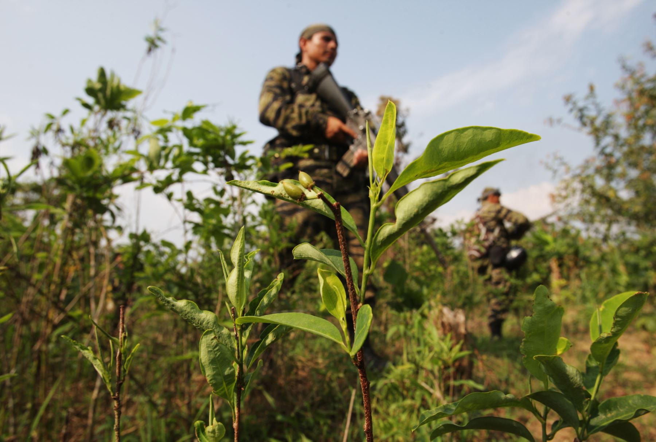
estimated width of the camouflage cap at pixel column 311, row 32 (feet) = 0.6
